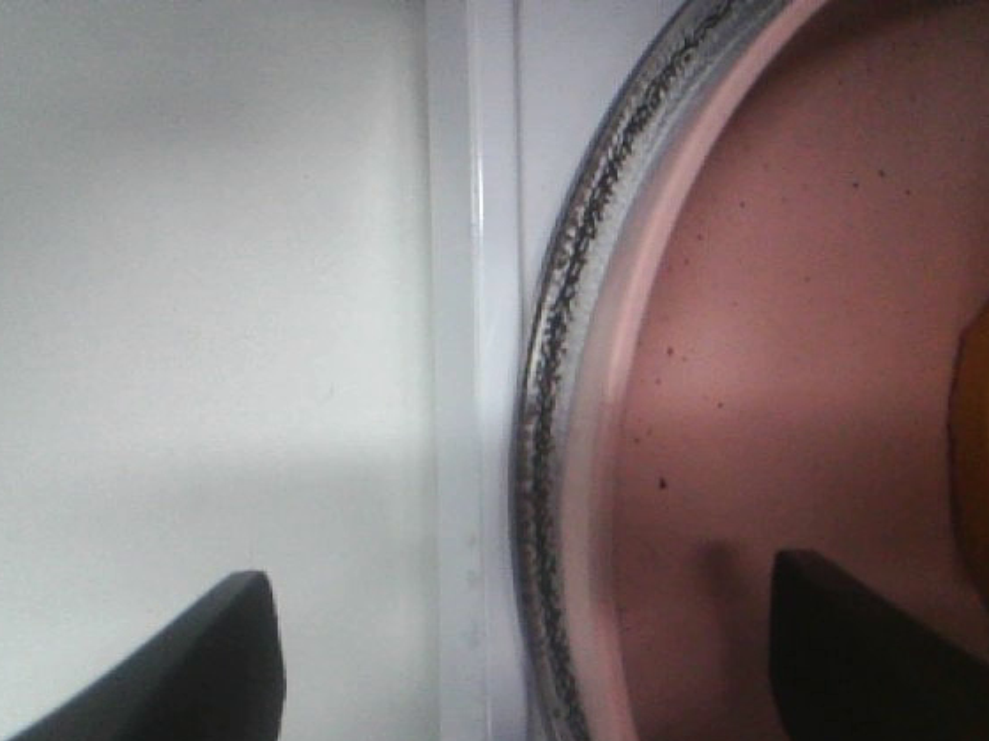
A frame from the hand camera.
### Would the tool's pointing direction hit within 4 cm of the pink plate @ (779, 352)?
no

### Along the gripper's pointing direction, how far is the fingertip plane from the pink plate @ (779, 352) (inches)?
2.0 in

